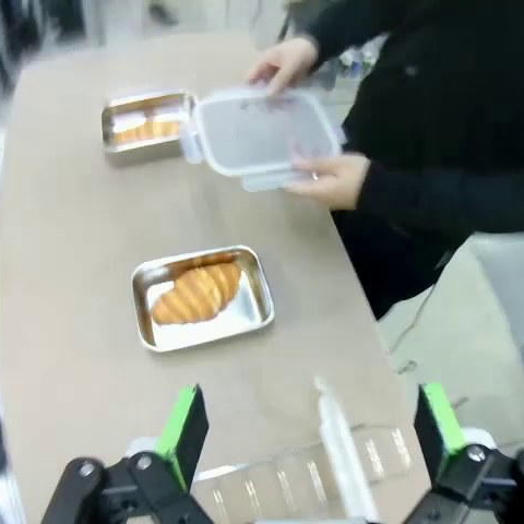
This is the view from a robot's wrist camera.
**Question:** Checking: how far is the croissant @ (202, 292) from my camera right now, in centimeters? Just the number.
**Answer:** 54

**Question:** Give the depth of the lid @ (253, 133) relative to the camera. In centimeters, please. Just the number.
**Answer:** 51

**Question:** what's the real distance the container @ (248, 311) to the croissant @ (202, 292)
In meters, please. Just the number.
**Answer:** 0.08

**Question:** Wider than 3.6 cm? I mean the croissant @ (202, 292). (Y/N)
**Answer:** Y

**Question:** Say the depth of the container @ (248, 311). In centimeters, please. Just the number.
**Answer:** 58

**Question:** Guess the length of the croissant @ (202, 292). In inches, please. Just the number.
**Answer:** 5

